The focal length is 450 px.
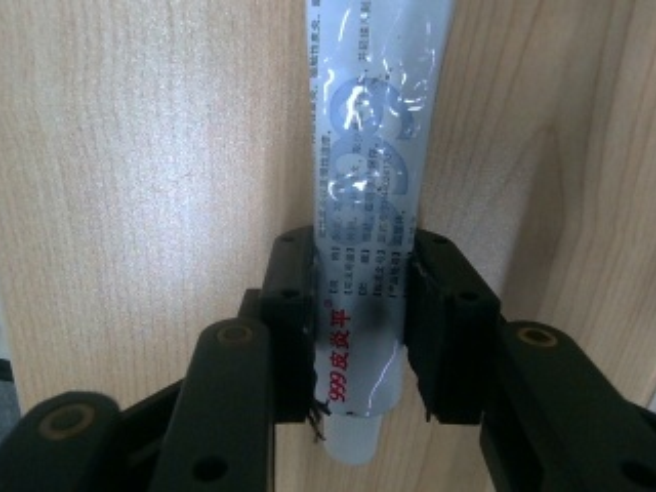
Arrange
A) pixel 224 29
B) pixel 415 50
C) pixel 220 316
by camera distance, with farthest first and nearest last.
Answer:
pixel 220 316 → pixel 224 29 → pixel 415 50

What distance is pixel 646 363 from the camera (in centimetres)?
12.3

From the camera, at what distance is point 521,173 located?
0.332ft

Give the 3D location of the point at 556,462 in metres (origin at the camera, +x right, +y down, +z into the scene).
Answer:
(0.027, 0.026, 0.053)

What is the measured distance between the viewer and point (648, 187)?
10.4 cm

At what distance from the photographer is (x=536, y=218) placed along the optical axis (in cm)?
10.6

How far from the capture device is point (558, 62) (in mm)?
92

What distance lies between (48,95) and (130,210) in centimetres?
2.9

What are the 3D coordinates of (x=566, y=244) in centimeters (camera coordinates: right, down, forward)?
(5.7, 0.0, 10.9)

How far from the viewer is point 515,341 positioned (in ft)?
0.23

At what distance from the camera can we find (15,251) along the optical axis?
4.08 inches

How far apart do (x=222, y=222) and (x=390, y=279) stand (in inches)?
1.71

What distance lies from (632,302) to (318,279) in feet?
0.28

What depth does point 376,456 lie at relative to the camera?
0.13 metres

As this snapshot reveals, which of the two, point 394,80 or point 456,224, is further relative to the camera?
point 456,224

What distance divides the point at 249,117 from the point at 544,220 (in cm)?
7.2

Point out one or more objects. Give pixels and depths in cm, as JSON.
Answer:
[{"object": "tube", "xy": [380, 206], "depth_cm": 7.5}]

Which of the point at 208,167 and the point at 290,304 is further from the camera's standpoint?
the point at 208,167
